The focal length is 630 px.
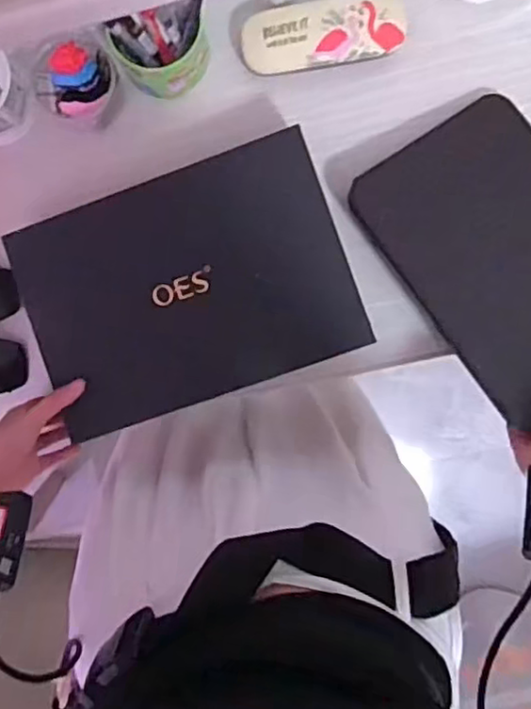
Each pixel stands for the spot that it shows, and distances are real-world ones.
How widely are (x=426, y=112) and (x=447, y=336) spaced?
220mm

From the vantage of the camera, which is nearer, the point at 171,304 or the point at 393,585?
the point at 393,585

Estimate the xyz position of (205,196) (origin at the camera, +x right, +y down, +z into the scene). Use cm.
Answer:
(-5.6, -14.5, 56.4)

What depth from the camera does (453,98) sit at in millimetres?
632

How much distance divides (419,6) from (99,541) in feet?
1.94

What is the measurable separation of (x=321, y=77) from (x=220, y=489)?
16.17 inches

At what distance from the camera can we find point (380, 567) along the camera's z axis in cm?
48.2

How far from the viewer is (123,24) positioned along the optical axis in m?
0.52

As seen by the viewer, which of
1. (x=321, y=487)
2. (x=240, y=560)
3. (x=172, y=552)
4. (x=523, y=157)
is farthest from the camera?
(x=523, y=157)

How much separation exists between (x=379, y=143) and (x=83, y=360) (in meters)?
0.36

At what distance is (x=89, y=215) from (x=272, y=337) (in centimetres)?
20.5

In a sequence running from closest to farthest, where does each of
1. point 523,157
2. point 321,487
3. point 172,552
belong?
point 172,552 → point 321,487 → point 523,157

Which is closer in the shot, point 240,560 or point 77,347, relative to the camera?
point 240,560

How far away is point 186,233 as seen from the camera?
22.56 inches

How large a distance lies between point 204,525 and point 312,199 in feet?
0.97

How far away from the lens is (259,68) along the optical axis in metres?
0.59

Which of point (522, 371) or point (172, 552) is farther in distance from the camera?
point (522, 371)

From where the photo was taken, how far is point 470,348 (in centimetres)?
62.1

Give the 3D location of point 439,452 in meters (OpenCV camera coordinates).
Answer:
(0.357, 0.198, 1.430)

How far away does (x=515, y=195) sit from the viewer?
62.7 cm

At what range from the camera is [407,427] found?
1.46m

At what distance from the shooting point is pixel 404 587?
0.48m

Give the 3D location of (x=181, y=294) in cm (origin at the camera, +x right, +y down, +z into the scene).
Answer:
(-8.1, -5.7, 58.5)
